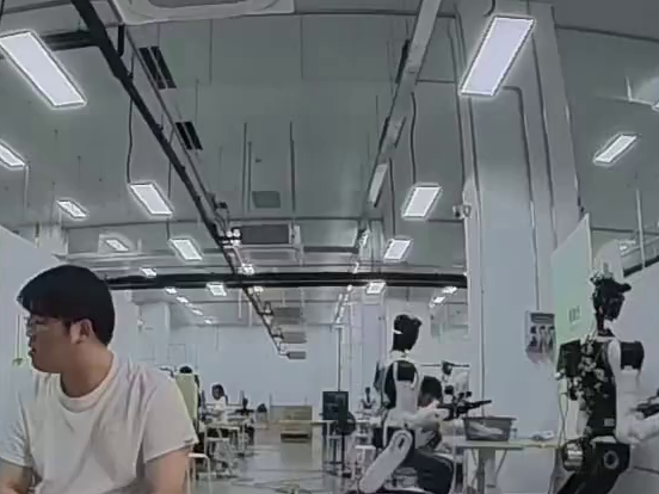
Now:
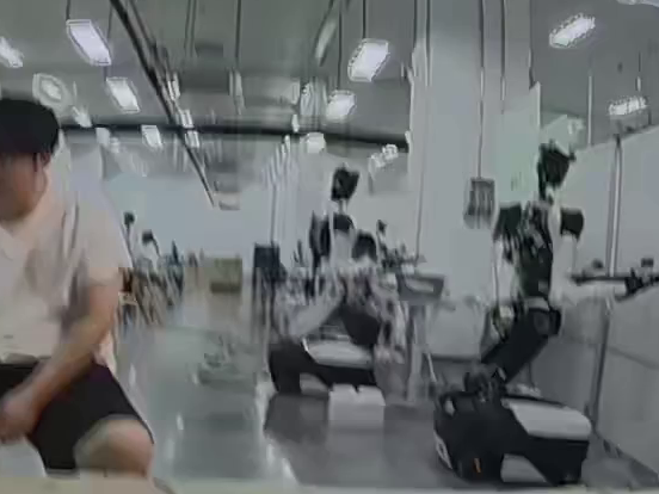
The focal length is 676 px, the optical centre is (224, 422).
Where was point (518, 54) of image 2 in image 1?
[565, 179]
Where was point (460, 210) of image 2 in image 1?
[522, 345]
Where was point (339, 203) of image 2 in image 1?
[402, 351]
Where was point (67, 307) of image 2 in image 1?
[134, 482]
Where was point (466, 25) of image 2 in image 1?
[511, 157]
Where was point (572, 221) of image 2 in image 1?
[632, 353]
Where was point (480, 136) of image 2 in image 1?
[535, 267]
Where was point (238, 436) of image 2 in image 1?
out of view
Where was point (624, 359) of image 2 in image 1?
out of view
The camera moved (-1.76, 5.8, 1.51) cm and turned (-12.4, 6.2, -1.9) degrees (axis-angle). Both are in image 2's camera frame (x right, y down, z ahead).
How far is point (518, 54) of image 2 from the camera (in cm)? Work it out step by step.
In image 1: (565, 179)
Lens distortion: too large to triangulate
Depth ≈ 535.8 cm
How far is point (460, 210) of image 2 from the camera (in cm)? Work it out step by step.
In image 1: (522, 345)
Lens distortion: too large to triangulate
Depth ≈ 566.5 cm
